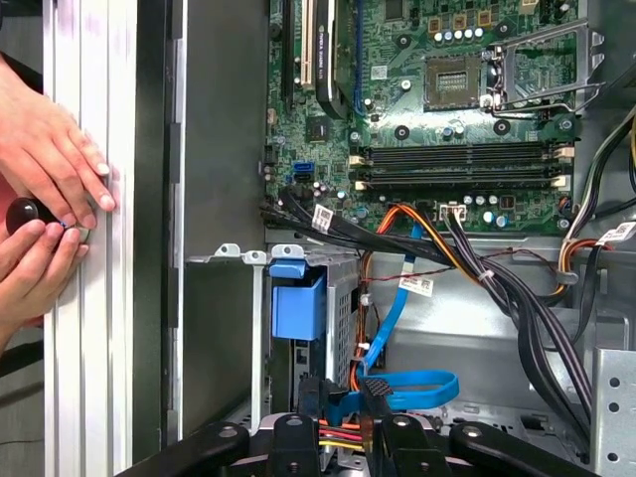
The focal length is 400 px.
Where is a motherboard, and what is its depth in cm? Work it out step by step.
Position in the image: (388, 114)
Edges: (268, 108), (576, 118)
Size in the image = √((576 - 268)² + (118 - 108)²) = 308 px
Physical size ≈ 24.6 cm
Depth = focal length · physical size / size in the image = 400 · 24.6 / 308 = 31.9 cm
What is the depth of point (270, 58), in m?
0.356
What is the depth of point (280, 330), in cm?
20.2
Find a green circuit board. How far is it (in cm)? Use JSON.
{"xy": [396, 69], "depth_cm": 32.4}
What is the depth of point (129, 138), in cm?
42.7
